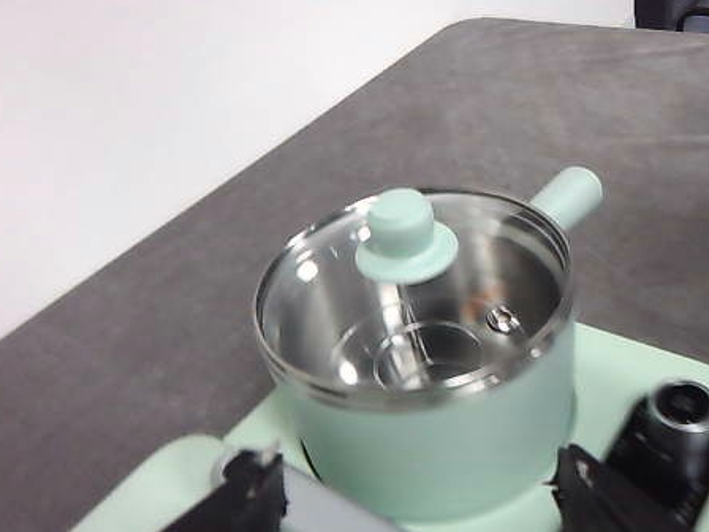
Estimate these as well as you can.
In this photo, of the point at 681,168 and the point at 605,24, the one closer to the camera is the point at 681,168.
From where the picture was taken, the point at 572,102 is about 76 centimeters away.
The point at 529,453 is at a depth of 33 centimeters.
The distance from the camera to the point at 76,409 is 54 centimeters.
